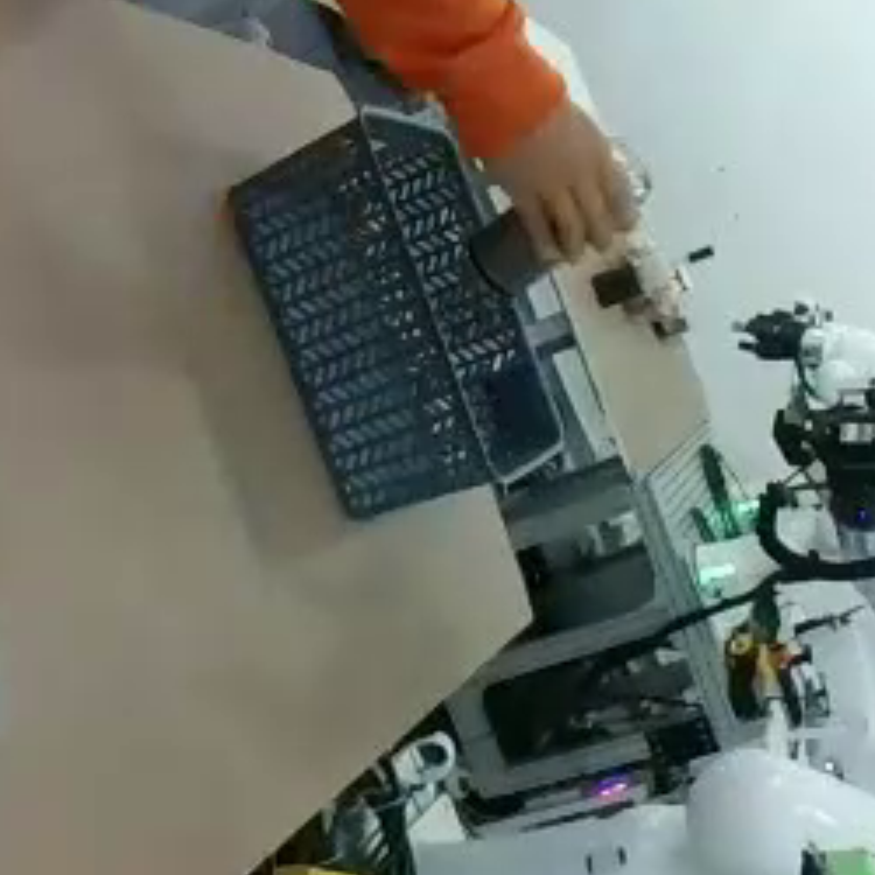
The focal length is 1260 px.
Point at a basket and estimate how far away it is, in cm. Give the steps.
Pixel: (421, 386)
Opposite edges: (331, 135), (465, 489)
Span in pixels = √((465 - 331)² + (489 - 135)²) = 379 px
True span ≈ 28.2 cm
Distance = focal length × true span / span in pixels = 1260 × 28.2 / 379 = 93.8 cm
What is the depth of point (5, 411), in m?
0.644
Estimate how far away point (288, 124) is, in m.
1.100
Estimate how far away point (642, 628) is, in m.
2.730
